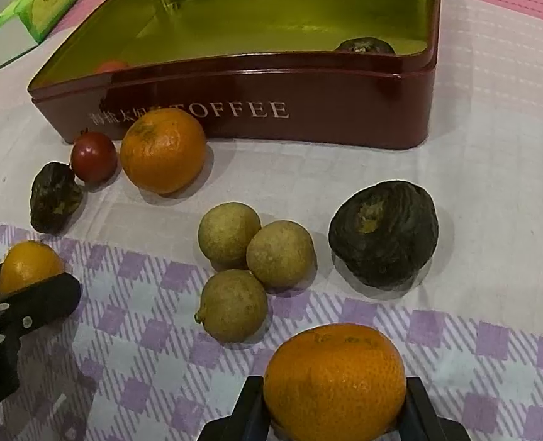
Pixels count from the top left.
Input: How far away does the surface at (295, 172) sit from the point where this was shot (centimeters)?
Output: Somewhere near 17.6 cm.
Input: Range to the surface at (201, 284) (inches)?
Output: 6.2 in from the camera.
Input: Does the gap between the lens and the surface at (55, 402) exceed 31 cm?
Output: no
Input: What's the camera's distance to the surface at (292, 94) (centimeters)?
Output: Around 15.8 cm.
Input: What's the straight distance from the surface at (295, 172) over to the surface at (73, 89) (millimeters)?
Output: I get 134 mm.
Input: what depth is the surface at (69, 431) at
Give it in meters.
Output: Maybe 0.139 m.
